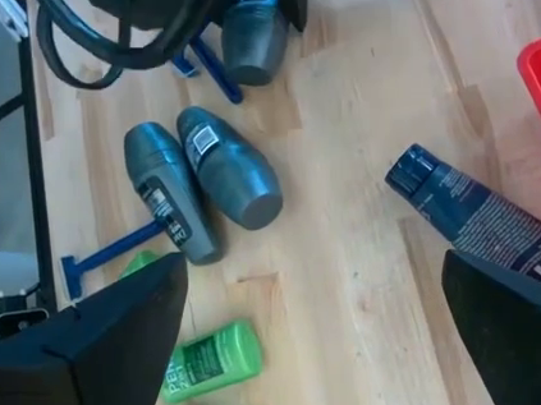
Seen from the camera, of pixel column 536, row 198 and pixel column 239, row 397 the further one is pixel column 239, row 397.
The camera depth at pixel column 365, row 65 is 26.9 centimeters.
Of pixel column 169, row 84 and pixel column 284, row 188, the camera is farther from pixel column 169, row 84.
Pixel column 59, row 102 appears at a camera distance of 41.2 centimeters.
The camera sees pixel column 329, row 225 at a depth of 26.9 centimeters.
Measured in 3D, the distance from pixel column 59, row 102 to pixel column 536, row 198 is 41.0 centimeters.
